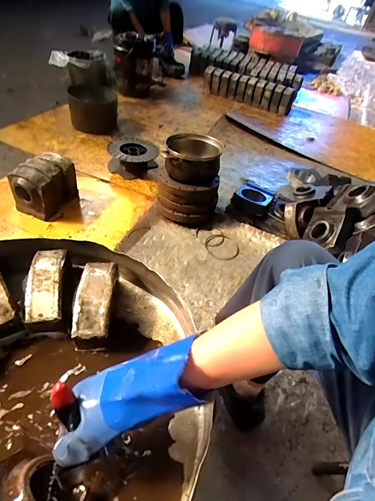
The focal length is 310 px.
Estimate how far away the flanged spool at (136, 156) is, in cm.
136.4
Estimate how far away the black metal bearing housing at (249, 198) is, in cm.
118.2
